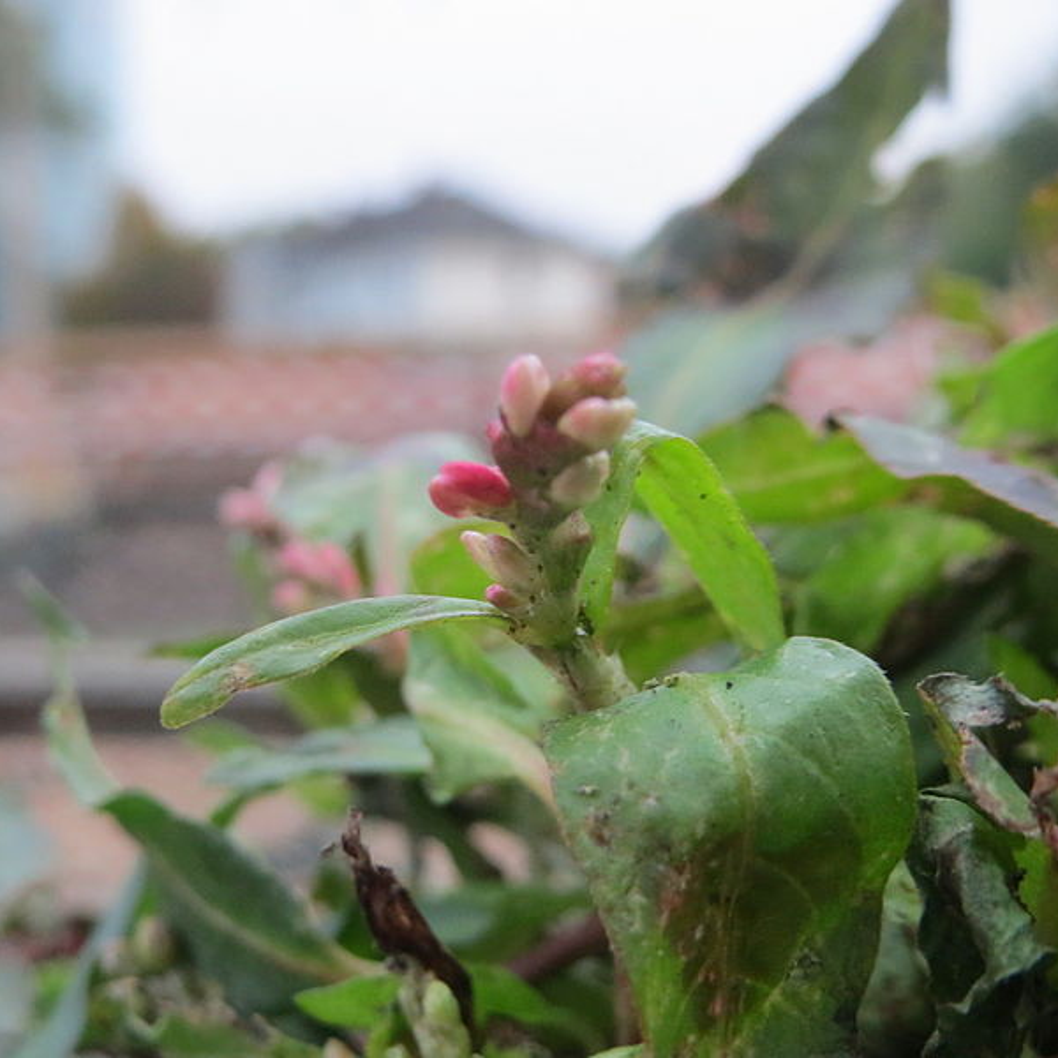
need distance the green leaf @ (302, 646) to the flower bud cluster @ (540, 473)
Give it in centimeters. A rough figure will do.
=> ~2 centimeters
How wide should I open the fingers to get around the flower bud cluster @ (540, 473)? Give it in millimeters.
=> ~10 millimeters
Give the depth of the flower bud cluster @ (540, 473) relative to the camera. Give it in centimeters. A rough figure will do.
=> ~15 centimeters
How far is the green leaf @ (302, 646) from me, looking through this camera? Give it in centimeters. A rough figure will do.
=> ~15 centimeters
